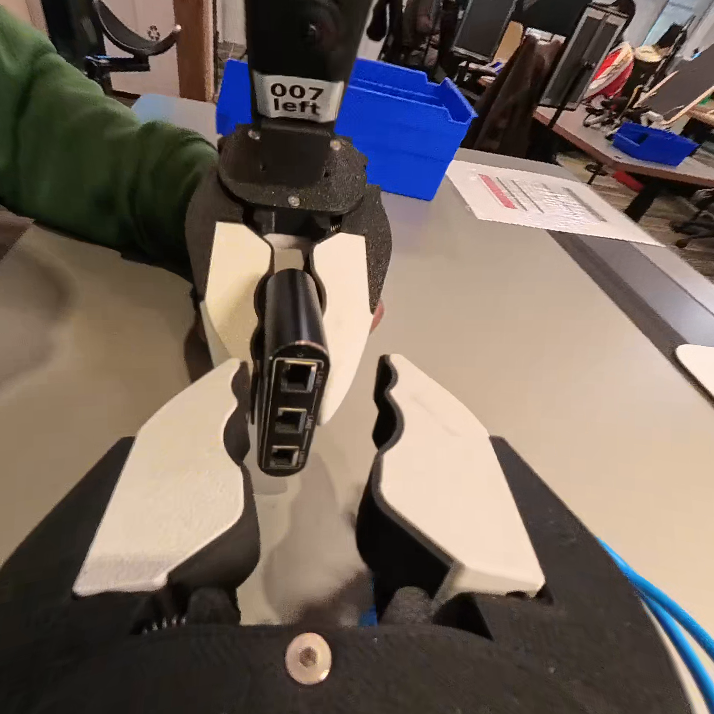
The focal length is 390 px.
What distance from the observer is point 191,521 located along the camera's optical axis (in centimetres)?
6.7

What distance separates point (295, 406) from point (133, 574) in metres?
0.088

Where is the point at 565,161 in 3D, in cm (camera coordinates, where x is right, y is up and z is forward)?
(211.7, 200.4, 455.1)

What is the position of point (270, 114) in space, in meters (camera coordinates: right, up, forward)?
(-0.045, 0.118, 0.198)

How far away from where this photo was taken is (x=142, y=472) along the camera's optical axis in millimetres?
76

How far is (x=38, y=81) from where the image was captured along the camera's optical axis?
0.288 meters

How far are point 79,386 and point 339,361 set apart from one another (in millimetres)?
162

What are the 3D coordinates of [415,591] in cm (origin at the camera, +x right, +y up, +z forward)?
(0.8, -3.6, 5.9)

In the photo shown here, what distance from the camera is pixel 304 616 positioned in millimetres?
160

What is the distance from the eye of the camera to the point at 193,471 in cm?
7.7

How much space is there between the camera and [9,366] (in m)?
0.210

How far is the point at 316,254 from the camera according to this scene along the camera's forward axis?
18.4cm

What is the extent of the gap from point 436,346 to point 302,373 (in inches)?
8.10

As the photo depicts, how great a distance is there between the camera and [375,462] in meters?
0.085

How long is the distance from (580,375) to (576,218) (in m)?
0.377

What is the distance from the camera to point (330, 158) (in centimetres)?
20.3
